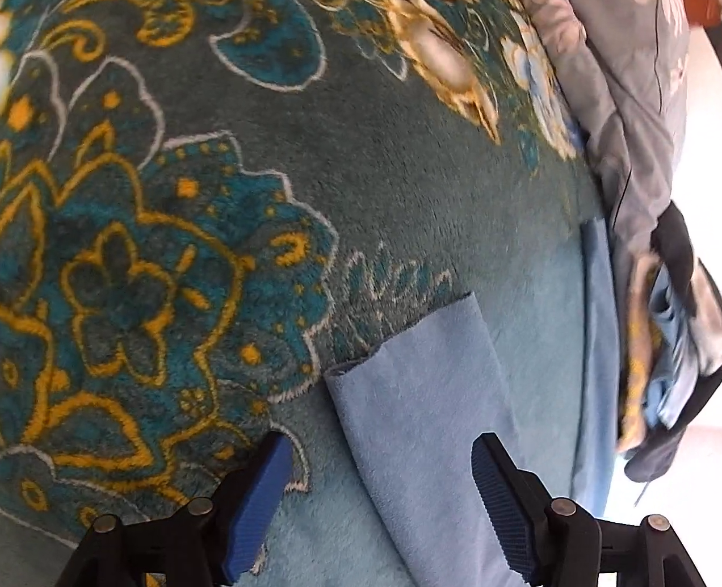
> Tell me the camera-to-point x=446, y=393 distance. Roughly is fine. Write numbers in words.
Eighteen centimetres.
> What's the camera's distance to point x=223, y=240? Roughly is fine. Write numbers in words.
Eleven centimetres.
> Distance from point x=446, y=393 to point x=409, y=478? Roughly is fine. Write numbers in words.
Five centimetres.
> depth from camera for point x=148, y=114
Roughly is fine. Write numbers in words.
Ten centimetres.
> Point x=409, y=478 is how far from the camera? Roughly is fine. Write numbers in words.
Sixteen centimetres.
